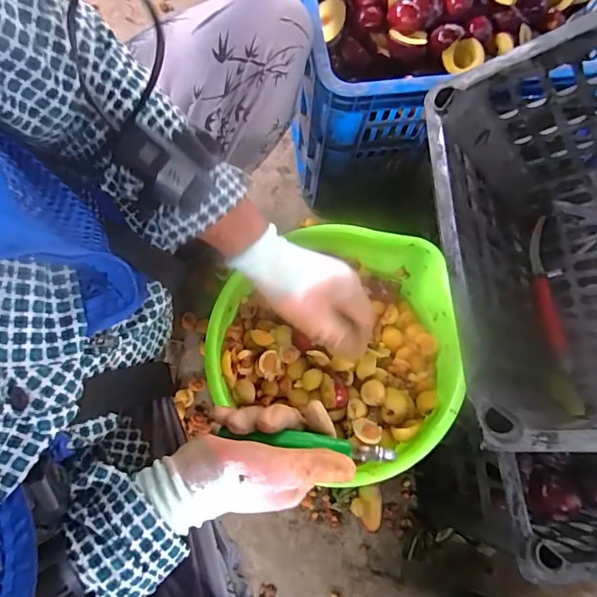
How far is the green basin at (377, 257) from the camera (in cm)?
50.8
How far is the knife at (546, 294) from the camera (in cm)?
58.4
